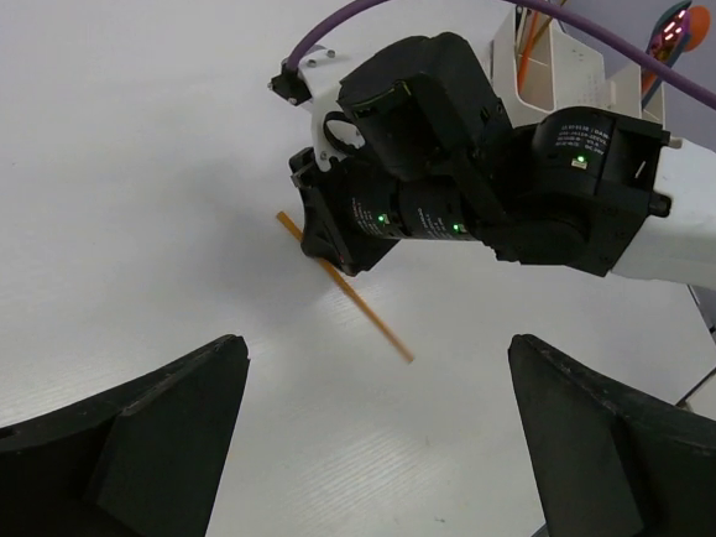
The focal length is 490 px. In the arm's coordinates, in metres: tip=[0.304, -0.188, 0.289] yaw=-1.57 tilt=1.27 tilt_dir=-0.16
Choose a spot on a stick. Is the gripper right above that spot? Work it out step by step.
Stick: at (370, 317)
Spot straight below the gripper: (235, 416)
Gap right in the picture: about 0.115 m
Gap up in the picture: about 0.095 m
Picture right, in the arm's axes = (cos(yaw), sin(yaw)) = (cos(-1.57), sin(-1.57)) = (0.001, -1.000)
Picture up, in the arm's axes = (-sin(yaw), cos(yaw)) = (1.000, 0.001)
Move = gap right * picture right + gap up * picture up = 0.115 * (0.001, -1.000) + 0.095 * (1.000, 0.001) = (0.095, -0.115) m
New position = tip + move = (0.304, -0.188) + (0.095, -0.115) = (0.399, -0.303) m
Length of the move = sqrt(0.095^2 + (-0.115)^2) = 0.149 m
Lined up (within 0.02 m)? 0.149 >= 0.02, so no
